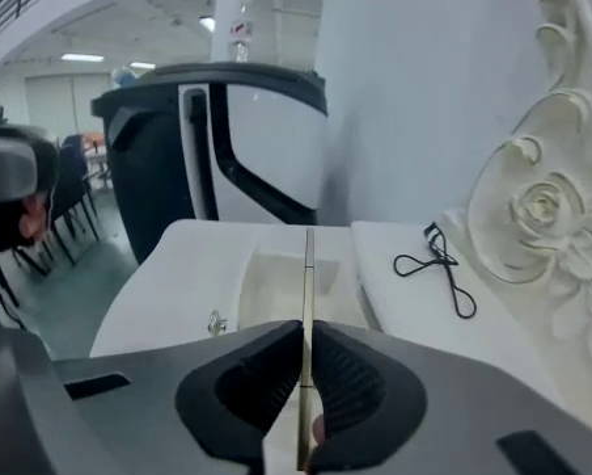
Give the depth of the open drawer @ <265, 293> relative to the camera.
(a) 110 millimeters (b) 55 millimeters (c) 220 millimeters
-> c
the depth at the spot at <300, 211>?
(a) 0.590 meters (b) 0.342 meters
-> a
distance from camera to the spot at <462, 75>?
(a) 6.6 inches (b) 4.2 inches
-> a
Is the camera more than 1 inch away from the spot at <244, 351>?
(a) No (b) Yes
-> b
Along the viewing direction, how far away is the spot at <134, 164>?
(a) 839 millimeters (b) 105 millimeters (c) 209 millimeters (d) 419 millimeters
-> d
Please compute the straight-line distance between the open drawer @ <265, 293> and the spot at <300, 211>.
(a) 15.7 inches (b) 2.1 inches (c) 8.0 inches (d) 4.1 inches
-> a
